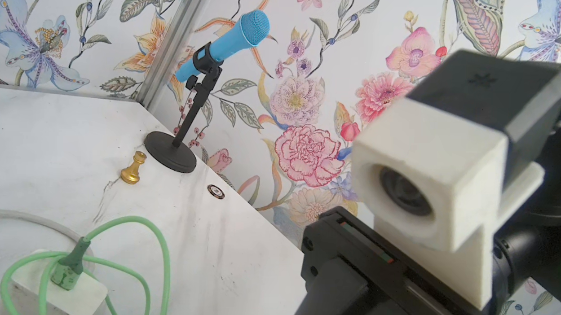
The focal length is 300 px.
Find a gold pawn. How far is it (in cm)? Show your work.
Location: (132, 172)
Edges: (125, 182), (145, 155)
Size in the image = sqrt((145 - 125)^2 + (182 - 155)^2) = 34 px
Real size: about 5.1 cm
Depth = focal length * real size / size in the image = 300 * 5.1 / 34 = 45.0 cm
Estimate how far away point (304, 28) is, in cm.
65.7
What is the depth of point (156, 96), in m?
0.798
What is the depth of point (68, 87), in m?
0.599
